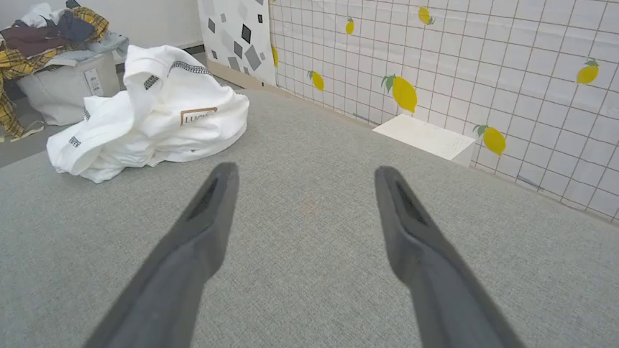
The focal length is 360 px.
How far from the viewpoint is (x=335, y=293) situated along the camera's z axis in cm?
26.2

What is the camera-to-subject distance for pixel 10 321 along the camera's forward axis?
0.852ft

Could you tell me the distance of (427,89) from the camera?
0.942 m

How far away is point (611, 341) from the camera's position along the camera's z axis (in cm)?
23.4

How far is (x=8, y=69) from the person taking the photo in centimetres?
116.6

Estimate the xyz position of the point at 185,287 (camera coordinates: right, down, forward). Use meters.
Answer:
(-0.025, 0.023, 0.074)

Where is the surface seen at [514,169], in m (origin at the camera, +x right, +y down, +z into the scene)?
(0.491, -0.012, 0.872)

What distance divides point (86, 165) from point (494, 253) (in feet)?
1.321

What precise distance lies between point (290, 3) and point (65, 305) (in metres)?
1.130

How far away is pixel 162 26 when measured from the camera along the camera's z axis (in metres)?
1.918

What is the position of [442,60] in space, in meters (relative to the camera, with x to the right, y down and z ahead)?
(0.332, -0.284, 0.878)

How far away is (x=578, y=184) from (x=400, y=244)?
35.06 inches

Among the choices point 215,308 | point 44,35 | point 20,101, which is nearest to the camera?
point 215,308

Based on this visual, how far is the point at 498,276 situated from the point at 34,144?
1.559 meters

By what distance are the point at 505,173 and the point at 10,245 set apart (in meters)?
0.948

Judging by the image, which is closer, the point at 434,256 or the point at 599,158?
the point at 434,256

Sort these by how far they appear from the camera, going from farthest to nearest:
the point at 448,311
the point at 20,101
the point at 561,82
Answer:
the point at 20,101, the point at 561,82, the point at 448,311

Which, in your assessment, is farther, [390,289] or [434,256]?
[390,289]

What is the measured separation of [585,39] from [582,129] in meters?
0.182

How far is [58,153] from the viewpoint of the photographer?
0.386 meters

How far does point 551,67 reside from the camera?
72.1 cm

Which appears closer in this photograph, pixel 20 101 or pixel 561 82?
pixel 561 82

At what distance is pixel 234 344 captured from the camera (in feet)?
0.771
